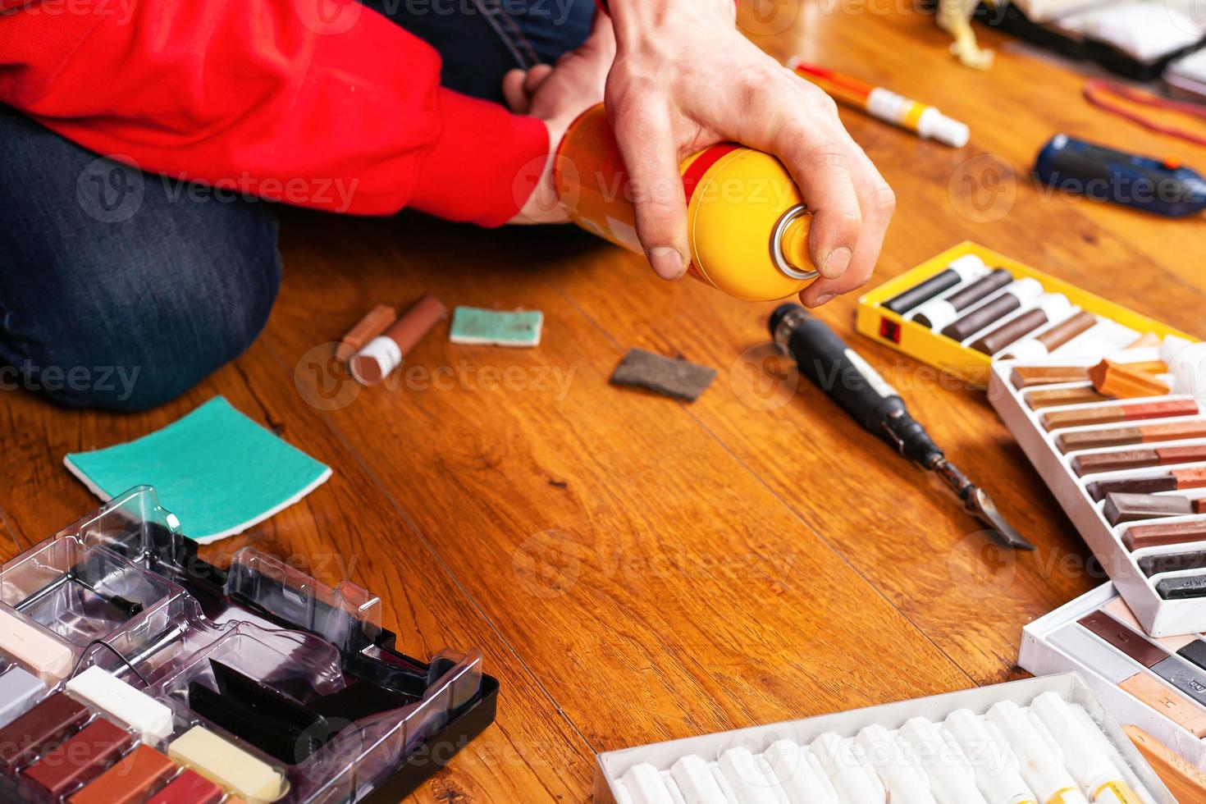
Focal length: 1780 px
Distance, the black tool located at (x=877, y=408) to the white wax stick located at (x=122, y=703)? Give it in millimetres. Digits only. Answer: 418
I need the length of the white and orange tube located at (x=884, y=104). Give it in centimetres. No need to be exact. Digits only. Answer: 13
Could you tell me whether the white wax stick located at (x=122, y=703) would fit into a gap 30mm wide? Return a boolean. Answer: True
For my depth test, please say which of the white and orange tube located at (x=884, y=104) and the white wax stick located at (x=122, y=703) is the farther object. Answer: white and orange tube
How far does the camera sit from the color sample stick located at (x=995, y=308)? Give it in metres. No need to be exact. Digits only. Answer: 0.99
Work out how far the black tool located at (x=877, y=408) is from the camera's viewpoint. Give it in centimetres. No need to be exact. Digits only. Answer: 94
